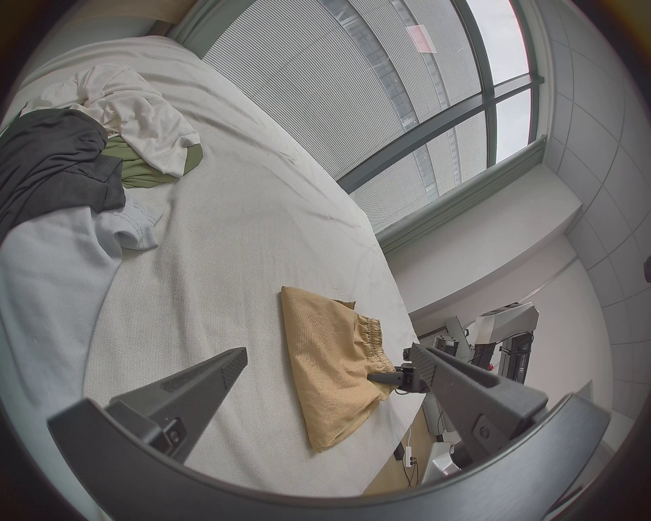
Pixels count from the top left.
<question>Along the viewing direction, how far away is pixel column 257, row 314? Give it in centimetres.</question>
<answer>23.4 centimetres</answer>
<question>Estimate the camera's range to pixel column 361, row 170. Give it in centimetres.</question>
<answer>133.2 centimetres</answer>
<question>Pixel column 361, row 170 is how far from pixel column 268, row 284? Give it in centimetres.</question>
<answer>137.3 centimetres</answer>
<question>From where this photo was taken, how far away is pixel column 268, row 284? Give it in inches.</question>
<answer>10.8 inches</answer>
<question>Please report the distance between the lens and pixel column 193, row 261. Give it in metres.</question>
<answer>0.188 metres</answer>
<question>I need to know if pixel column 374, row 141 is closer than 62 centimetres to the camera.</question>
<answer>no</answer>
